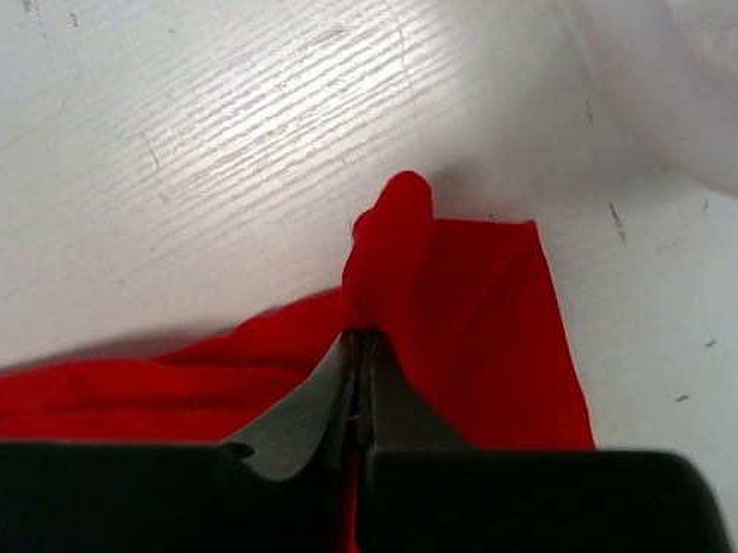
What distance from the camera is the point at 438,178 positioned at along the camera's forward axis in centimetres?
19.1

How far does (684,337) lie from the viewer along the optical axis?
0.198m

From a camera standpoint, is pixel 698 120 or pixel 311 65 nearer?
pixel 698 120

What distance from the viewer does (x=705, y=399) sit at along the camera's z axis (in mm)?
203

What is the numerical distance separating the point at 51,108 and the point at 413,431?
175 millimetres

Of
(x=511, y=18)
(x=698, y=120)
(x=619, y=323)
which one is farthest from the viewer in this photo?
(x=619, y=323)

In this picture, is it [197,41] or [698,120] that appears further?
[197,41]

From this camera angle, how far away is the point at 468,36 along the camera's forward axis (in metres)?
0.181

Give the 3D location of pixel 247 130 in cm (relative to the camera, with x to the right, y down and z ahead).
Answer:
(-4.0, -4.7, 19.2)

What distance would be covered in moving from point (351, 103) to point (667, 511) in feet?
0.565

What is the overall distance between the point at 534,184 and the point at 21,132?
171 mm

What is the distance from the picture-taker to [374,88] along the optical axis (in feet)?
0.611

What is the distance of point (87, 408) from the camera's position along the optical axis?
214 mm

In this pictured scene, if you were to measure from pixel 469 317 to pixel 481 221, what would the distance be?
0.107 feet

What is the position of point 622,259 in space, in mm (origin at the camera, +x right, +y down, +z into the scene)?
(85, -6, 194)

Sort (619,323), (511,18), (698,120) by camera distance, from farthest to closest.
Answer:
(619,323) → (511,18) → (698,120)

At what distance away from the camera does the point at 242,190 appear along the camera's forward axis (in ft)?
0.646

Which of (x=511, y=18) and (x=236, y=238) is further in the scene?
(x=236, y=238)

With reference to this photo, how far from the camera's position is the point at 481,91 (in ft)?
0.604

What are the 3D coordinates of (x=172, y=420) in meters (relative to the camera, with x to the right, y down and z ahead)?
(-0.071, 0.052, 0.212)

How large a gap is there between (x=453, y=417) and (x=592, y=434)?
52mm

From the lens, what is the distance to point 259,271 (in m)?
0.203

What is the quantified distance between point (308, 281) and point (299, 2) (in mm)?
89
